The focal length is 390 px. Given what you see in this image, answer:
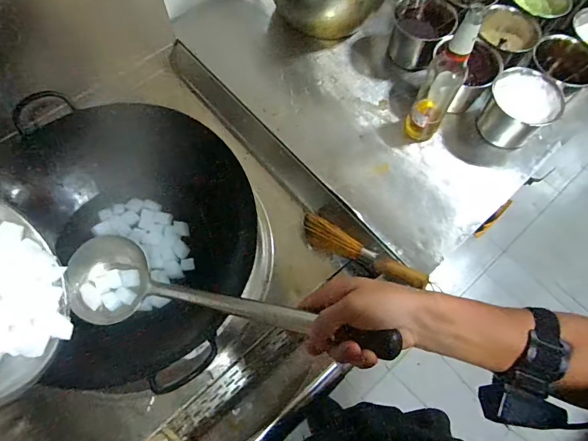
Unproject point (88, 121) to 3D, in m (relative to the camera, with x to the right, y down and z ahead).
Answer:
(-0.347, -0.166, 0.674)

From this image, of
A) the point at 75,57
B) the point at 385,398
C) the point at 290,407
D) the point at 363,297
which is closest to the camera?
the point at 363,297

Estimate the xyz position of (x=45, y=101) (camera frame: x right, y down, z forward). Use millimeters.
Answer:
(-402, -192, 648)

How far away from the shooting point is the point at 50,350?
0.471 meters

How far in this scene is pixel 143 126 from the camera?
26.61 inches

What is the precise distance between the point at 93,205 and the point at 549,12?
978 mm

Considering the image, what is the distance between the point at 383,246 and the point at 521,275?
0.924 meters

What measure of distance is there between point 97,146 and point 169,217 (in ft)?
0.565

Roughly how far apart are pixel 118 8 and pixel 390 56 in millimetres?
537

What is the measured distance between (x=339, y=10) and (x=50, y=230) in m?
0.682

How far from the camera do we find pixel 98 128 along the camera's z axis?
679mm

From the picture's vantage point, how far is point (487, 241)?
138.4 centimetres

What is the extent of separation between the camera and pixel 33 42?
0.623 meters

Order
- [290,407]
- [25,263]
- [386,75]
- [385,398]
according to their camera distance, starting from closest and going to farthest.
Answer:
[25,263] → [290,407] → [386,75] → [385,398]

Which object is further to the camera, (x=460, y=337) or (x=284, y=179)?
(x=284, y=179)

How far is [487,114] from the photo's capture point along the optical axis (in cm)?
74.8

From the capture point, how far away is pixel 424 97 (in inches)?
28.86

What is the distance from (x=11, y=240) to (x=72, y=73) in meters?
0.345

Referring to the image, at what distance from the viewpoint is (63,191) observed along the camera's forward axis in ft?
2.207

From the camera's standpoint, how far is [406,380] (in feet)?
4.039

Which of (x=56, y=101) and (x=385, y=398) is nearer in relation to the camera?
(x=56, y=101)

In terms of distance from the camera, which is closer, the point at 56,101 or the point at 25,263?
the point at 25,263

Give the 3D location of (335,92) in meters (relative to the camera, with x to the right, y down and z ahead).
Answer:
(0.085, -0.264, 0.811)
